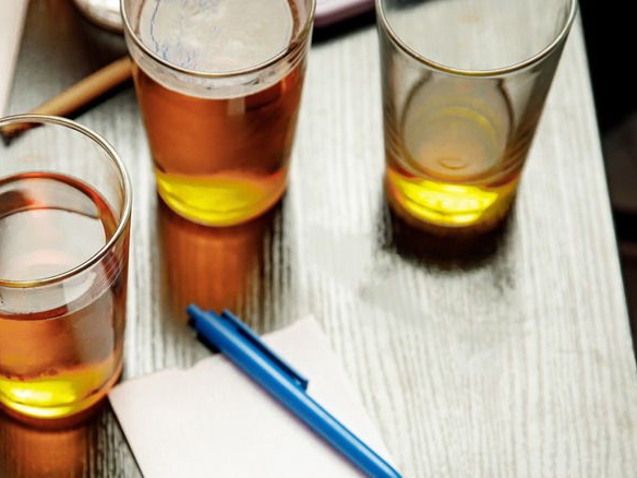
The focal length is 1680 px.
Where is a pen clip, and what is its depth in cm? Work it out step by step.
Position in the image: (263, 348)
Endpoints: (221, 311), (305, 386)
Apparent size = √((305 - 221)² + (386 - 311)²) = 113 px
Physical size ≈ 4.4 cm
Depth = focal length · physical size / apparent size = 1680 · 4.4 / 113 = 65.4 cm
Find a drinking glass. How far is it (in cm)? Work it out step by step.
Position in the image: (36, 261)
Endpoints: (12, 117), (62, 425)
Apparent size = √((62 - 12)² + (425 - 117)²) = 312 px
Physical size ≈ 11.5 cm
Depth = focal length · physical size / apparent size = 1680 · 11.5 / 312 = 61.9 cm
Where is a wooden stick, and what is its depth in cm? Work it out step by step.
Position in the image: (82, 92)
Endpoints: (3, 134), (134, 63)
Apparent size = √((134 - 3)² + (134 - 63)²) = 149 px
Physical size ≈ 6.3 cm
Depth = focal length · physical size / apparent size = 1680 · 6.3 / 149 = 71.0 cm
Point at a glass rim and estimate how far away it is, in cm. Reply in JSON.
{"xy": [43, 279], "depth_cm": 56.9}
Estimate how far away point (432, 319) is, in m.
0.676
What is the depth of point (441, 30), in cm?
70.8
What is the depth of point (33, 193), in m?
0.638
